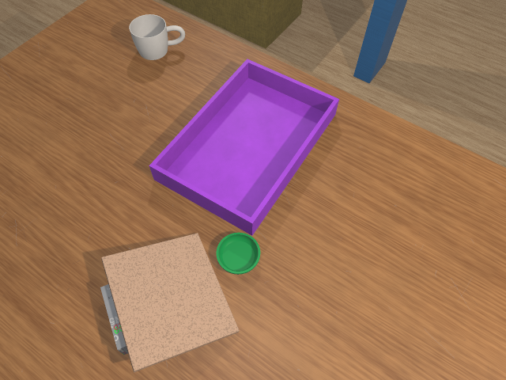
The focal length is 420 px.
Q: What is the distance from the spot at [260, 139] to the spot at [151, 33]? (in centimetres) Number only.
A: 35.7
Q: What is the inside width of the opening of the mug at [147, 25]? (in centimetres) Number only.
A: 7.0
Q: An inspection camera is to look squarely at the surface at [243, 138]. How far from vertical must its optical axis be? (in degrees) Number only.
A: 0
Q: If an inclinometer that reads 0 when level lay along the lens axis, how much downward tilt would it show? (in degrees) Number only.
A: 58
